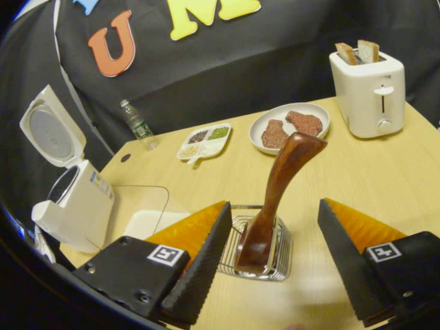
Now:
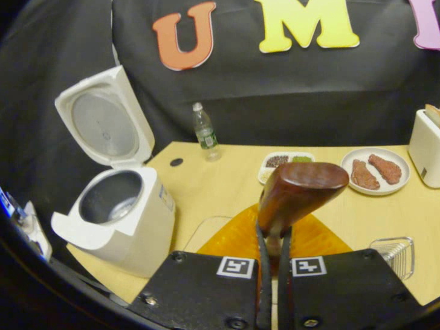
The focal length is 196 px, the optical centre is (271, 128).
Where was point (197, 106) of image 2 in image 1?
[124, 102]
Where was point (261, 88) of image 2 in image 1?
[179, 73]
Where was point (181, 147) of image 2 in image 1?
[131, 144]
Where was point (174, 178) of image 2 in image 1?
[122, 171]
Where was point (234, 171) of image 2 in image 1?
[163, 154]
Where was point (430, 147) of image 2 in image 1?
[343, 87]
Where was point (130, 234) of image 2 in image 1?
[63, 206]
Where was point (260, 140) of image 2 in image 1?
[196, 121]
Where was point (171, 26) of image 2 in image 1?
[101, 39]
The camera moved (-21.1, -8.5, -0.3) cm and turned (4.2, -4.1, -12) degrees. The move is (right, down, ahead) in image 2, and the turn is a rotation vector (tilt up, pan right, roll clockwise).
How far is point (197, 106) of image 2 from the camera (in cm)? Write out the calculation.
In image 1: (124, 102)
Lens distortion: too large to triangulate
Depth by eye ~ 58.5 cm
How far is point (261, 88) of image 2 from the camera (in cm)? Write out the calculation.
In image 1: (179, 73)
Lens distortion: too large to triangulate
Depth by eye ~ 69.6 cm
